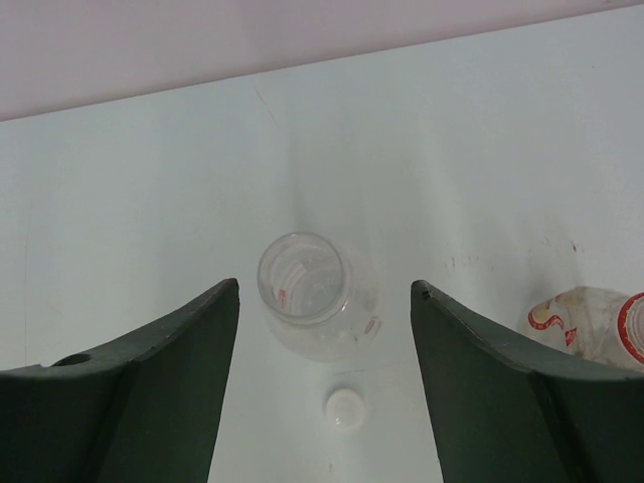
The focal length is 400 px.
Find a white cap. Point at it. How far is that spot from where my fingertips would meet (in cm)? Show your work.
Where the fingertips would meet: pixel (323, 288), depth ~ 14.9 cm
White cap: pixel (345, 410), depth ~ 31.6 cm
Ahead = object depth - fingertip depth = 31.6 - 14.9 = 16.7 cm
Right of the fingertips ~ 1.7 cm
Down from the fingertips ~ 11.7 cm
Total distance = sqrt(ahead**2 + right**2 + down**2) = sqrt(16.7**2 + 1.7**2 + 11.7**2) = 20.5 cm
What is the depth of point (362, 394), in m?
0.32
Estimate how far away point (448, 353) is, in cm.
10.3
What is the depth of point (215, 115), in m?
0.40
